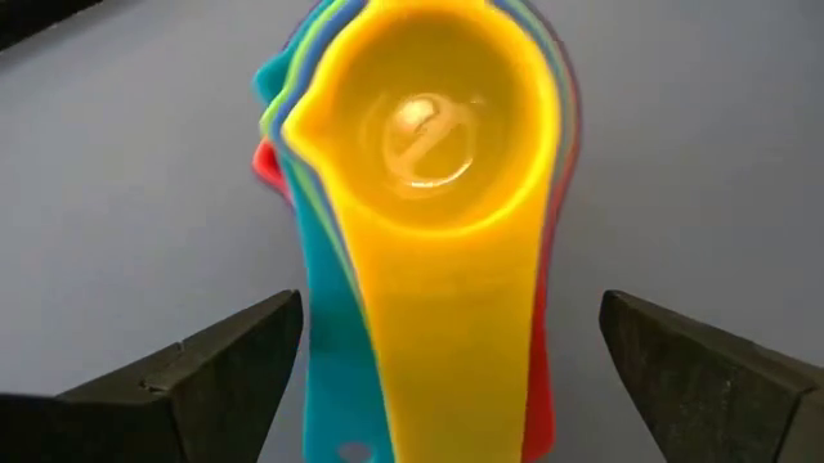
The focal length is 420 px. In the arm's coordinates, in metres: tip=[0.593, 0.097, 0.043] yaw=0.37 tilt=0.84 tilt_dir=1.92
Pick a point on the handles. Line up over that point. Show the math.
Handles: at (438, 347)
Going straight down, the gripper lands at: (454, 307)
Gap right in the picture ≈ -0.005 m
Gap up in the picture ≈ -0.014 m
Picture right, in the arm's axes = (cos(yaw), sin(yaw)) = (cos(0.37), sin(0.37)) = (0.932, 0.362)
Picture up, in the arm's axes = (-sin(yaw), cos(yaw)) = (-0.362, 0.932)
Move = gap right × picture right + gap up × picture up = -0.005 × (0.932, 0.362) + (-0.014) × (-0.362, 0.932) = (0.000, -0.015) m
New position = tip + move = (0.593, 0.097) + (0.000, -0.015) = (0.593, 0.082) m
Length of the move = √(0.000² + (-0.015)²) = 0.015 m
Already lined up (within 0.02 m)? 0.015 < 0.02, so yes
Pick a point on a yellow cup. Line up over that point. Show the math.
Yellow cup: at (431, 122)
Going straight down, the gripper lands at: (454, 307)
Gap right in the picture ≈ -0.006 m
Gap up in the picture ≈ 0.034 m
Picture right, in the arm's axes = (cos(yaw), sin(yaw)) = (cos(0.37), sin(0.37)) = (0.932, 0.362)
Picture up, in the arm's axes = (-sin(yaw), cos(yaw)) = (-0.362, 0.932)
Move = gap right × picture right + gap up × picture up = -0.006 × (0.932, 0.362) + 0.034 × (-0.362, 0.932) = (-0.018, 0.030) m
New position = tip + move = (0.593, 0.097) + (-0.018, 0.030) = (0.575, 0.127) m
Length of the move = √((-0.018)² + 0.030²) = 0.035 m
Already lined up (within 0.02 m)? 0.035 ≥ 0.02, so no
